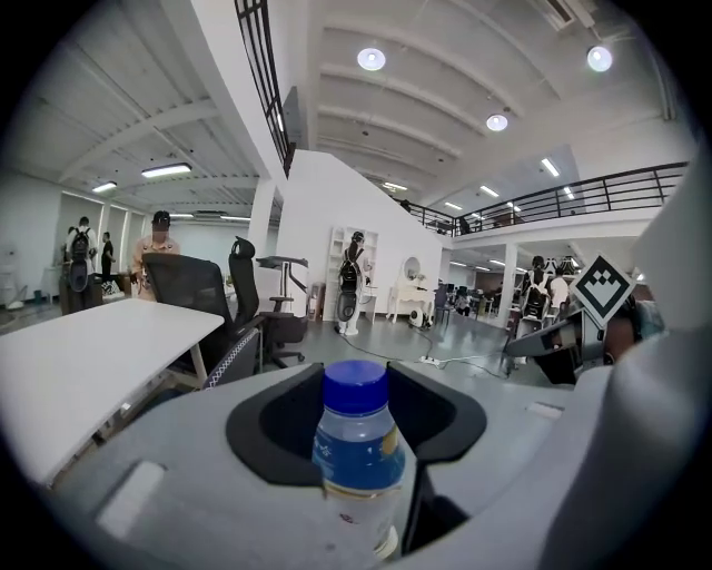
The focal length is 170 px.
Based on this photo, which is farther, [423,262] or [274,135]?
[423,262]

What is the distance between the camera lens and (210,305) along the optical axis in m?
0.578

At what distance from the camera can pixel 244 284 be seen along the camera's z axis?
47.22 inches

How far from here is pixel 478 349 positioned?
2388mm

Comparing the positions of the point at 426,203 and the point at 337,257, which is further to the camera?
the point at 426,203

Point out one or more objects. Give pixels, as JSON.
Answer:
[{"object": "railed balcony", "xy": [579, 197]}]

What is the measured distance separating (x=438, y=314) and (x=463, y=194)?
6.149 m

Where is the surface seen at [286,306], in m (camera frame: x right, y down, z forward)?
(-0.942, 0.345, 2.219)

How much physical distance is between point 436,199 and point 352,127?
16.404ft

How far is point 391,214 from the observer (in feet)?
12.308

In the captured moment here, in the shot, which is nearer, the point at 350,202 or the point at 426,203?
the point at 350,202

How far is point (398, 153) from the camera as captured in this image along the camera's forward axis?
5.796 meters

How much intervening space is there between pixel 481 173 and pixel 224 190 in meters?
8.174

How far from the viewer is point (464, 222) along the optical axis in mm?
5616

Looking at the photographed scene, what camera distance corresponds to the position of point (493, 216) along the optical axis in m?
4.738

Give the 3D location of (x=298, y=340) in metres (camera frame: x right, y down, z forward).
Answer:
(-0.462, 0.484, 1.312)

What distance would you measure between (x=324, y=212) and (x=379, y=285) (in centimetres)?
203.9

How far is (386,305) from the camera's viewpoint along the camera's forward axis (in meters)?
3.918
